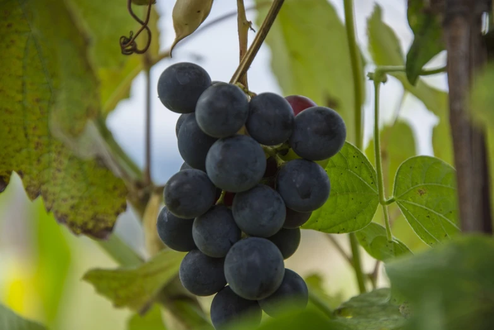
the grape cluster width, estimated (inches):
2
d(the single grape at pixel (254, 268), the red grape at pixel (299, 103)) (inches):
2
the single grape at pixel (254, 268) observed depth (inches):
9
